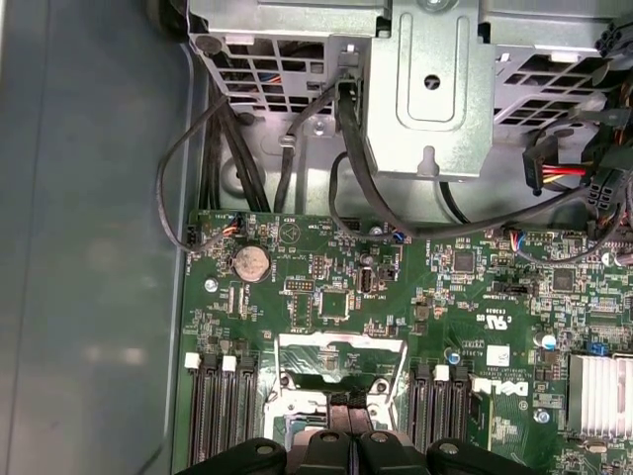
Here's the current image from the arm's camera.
Q: which is nearer, the cpu cover at pixel (341, 341) or the metal drive cage at pixel (425, 89)
Answer in a sentence.
A: The metal drive cage is closer to the camera.
Q: which is nearer, the finned heatsink at pixel (598, 397) or the spot at (53, 51)
Answer in a sentence.
A: The spot at (53, 51) is closer to the camera.
Q: which is nearer, the spot at (263, 137) or the spot at (602, 90)
Answer in a sentence.
A: The spot at (602, 90) is closer to the camera.
Q: What distance is the spot at (517, 303) from the camera at? Tell me briefly.
A: Roughly 226 millimeters.
Q: Taking 150 millimeters as the threshold, is the spot at (524, 382) beyond it from the camera? Return a boolean.
A: True
Q: For this image, is the spot at (599, 410) less than 290 millimeters away from the camera? Return a boolean.
A: True
Q: Is the spot at (407, 244) less than 100 millimeters from the camera? Return a boolean.
A: False
